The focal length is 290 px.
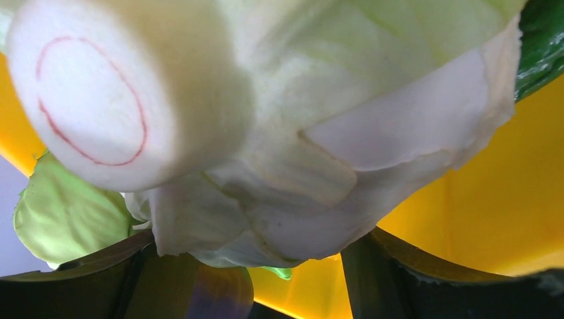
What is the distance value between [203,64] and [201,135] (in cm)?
1.2

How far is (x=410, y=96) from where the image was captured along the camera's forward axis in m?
0.048

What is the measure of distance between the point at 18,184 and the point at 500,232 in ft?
1.319

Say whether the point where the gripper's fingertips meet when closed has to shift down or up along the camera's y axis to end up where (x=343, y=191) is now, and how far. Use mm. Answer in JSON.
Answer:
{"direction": "up", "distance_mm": 18}

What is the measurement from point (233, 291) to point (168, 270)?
9.8 cm

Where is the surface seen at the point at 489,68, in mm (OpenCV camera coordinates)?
(33, -15, 46)

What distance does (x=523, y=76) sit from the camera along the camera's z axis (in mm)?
70

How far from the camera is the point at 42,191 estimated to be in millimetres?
149

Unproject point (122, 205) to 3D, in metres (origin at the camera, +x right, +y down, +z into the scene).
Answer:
(-0.091, 0.025, 0.158)

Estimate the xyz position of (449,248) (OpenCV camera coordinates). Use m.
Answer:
(0.063, 0.034, 0.109)

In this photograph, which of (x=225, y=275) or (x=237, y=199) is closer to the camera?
(x=237, y=199)

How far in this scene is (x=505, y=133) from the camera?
94mm

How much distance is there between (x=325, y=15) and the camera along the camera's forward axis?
0.041 metres

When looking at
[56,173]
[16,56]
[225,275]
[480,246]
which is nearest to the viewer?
[16,56]

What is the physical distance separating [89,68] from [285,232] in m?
0.054

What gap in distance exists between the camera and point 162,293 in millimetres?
94

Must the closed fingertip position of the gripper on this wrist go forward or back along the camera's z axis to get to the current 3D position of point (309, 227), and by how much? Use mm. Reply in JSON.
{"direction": "back", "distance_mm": 77}

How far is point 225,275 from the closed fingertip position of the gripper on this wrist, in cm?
6.2

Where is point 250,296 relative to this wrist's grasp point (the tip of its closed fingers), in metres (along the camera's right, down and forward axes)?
(-0.018, 0.074, 0.059)

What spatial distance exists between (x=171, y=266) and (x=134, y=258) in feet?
0.085

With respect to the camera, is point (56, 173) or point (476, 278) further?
point (56, 173)

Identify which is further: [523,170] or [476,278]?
[523,170]

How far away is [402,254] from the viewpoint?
0.265 feet

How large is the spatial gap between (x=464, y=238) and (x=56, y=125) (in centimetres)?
12.3

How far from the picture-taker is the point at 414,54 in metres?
0.044

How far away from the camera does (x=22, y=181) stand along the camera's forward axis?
0.297 metres

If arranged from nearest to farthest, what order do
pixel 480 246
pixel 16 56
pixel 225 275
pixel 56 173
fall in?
pixel 16 56 < pixel 480 246 < pixel 56 173 < pixel 225 275
